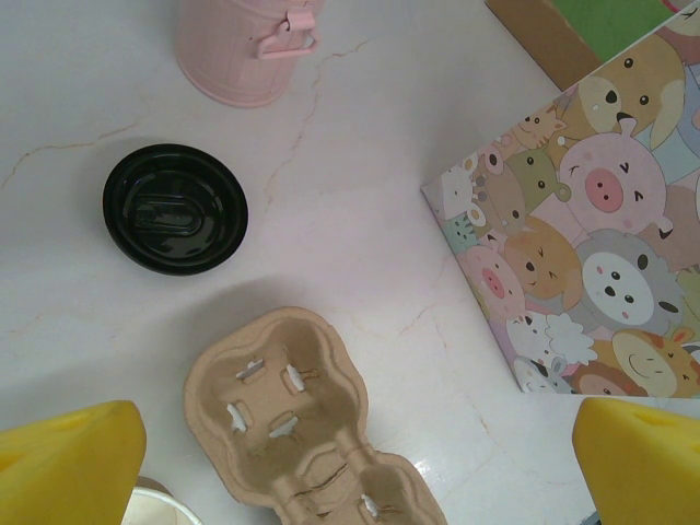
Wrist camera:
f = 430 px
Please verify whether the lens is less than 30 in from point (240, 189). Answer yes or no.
Yes
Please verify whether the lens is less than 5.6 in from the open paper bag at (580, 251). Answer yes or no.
No
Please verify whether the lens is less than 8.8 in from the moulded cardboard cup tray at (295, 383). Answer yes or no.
No
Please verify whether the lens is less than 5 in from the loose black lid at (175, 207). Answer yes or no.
No
